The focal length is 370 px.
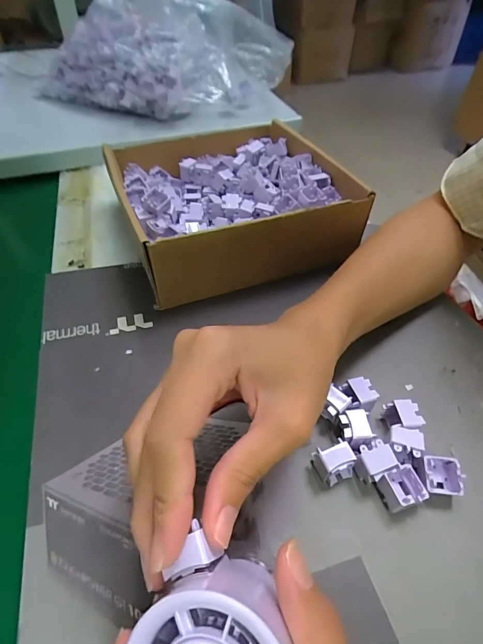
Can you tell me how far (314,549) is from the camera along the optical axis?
0.661ft

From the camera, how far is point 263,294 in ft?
1.124

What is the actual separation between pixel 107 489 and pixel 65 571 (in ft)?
0.138

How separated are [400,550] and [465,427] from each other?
3.80 inches

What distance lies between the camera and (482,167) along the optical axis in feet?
1.009

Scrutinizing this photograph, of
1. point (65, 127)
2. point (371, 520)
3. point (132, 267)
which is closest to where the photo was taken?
point (371, 520)

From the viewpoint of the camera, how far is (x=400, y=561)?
0.198 metres

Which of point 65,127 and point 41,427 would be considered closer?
point 41,427

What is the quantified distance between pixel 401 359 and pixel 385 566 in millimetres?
147

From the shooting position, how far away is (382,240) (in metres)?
0.303

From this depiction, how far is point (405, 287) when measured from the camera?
0.281 m

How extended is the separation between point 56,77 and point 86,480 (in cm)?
65.2

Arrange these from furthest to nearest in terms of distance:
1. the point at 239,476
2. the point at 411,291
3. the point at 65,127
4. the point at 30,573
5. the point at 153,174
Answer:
1. the point at 65,127
2. the point at 153,174
3. the point at 411,291
4. the point at 30,573
5. the point at 239,476

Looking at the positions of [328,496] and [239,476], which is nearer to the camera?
[239,476]

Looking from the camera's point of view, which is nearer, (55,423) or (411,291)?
(55,423)

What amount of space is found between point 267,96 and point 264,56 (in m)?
0.064

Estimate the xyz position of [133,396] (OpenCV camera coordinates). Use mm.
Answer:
(-76, 53, 263)

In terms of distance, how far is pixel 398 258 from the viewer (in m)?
0.289

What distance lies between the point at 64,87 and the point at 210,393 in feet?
2.148

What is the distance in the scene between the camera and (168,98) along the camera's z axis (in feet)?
1.713

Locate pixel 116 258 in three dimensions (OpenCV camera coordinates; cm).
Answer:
(-12.3, -6.3, 36.9)

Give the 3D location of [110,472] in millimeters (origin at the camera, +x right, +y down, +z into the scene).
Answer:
(-79, 90, 225)

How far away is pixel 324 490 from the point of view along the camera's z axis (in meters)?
0.222
